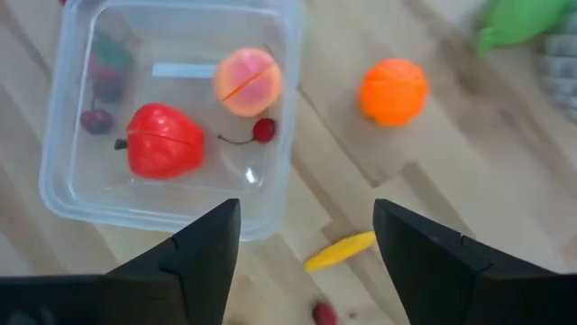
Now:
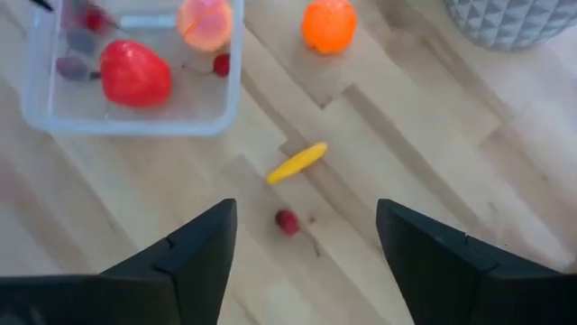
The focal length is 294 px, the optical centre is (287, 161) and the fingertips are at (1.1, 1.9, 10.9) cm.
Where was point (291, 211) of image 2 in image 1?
[329, 305]
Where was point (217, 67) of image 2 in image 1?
[258, 133]
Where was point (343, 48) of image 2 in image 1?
[406, 122]
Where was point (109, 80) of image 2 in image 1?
[135, 152]
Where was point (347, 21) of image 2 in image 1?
[417, 96]
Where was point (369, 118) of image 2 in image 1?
[428, 204]
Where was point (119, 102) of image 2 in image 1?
[145, 176]
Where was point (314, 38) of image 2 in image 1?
[374, 109]
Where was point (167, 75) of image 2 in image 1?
[200, 143]
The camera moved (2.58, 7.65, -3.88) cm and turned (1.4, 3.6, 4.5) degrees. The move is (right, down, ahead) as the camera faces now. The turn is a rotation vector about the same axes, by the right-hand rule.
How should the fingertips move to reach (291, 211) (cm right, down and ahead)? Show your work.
Match in image 1: (329, 305)
Lens distortion: small
With the camera's turn undone = (329, 305) rotated by (-1.4, -3.6, -4.5) degrees = (322, 310)
Disparity in y = 310 - 211 = 99 px
Pixels from centre = 310 - 161 = 149 px
Depth = (focal length · move down - pixels from centre · move ahead) / disparity = (294 · 7.65 - 149 · (-3.88)) / 99 = (2249.1 - (-578.12)) / 99 = 2827.22 / 99 = 28.6 cm
Right of the camera = (x - centre x) · depth / focal length = (291 - 287) · 28.6 / 294 = 0.4 cm
Down from the camera = (y - centre y) · depth / focal length = (211 - 161) · 28.6 / 294 = 4.9 cm
Offset = (right, down, depth) - fingertips = (0.4, 4.9, 28.6) - (1.1, 1.9, 10.9) = (-0.7, 3.0, 17.7) cm
Is that point where the fingertips would close? no
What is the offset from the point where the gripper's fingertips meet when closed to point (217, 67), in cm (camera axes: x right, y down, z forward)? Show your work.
Match in image 1: (258, 133)
Lens distortion: small
With the camera's turn undone = (258, 133) rotated by (-1.4, -3.6, -4.5) degrees = (237, 143)
Disparity in y = 143 - 67 = 76 px
Pixels from centre = 143 - 161 = -18 px
Depth = (focal length · move down - pixels from centre · move ahead) / disparity = (294 · 7.65 - (-18) · (-3.88)) / 76 = (2249.1 - 69.84) / 76 = 2179.26 / 76 = 28.7 cm
Right of the camera = (x - centre x) · depth / focal length = (217 - 287) · 28.7 / 294 = -6.8 cm
Down from the camera = (y - centre y) · depth / focal length = (67 - 161) · 28.7 / 294 = -9.2 cm
Offset = (right, down, depth) - fingertips = (-6.8, -9.2, 28.7) - (1.1, 1.9, 10.9) = (-7.9, -11.1, 17.8) cm
Is that point where the fingertips would close? no
